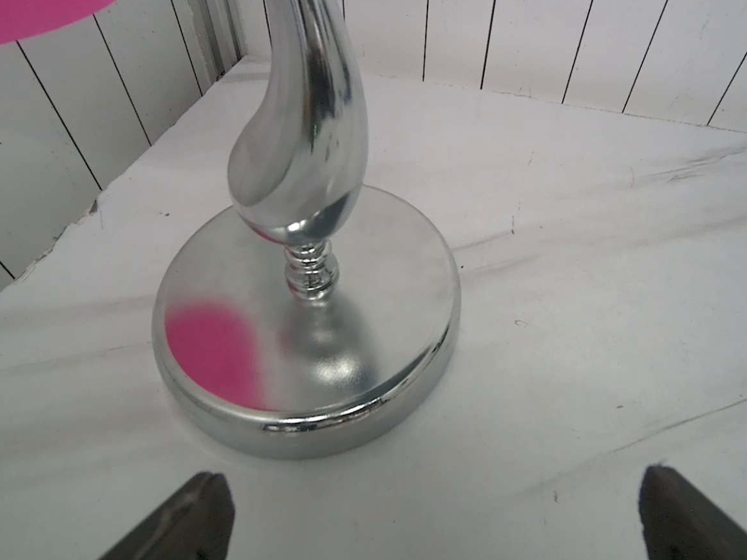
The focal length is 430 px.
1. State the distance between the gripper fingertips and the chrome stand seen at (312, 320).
11.2 centimeters.
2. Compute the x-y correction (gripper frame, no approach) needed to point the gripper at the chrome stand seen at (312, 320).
Left 4.6 centimeters and down 3.2 centimeters.
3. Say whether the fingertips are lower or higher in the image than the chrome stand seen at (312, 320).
Lower.
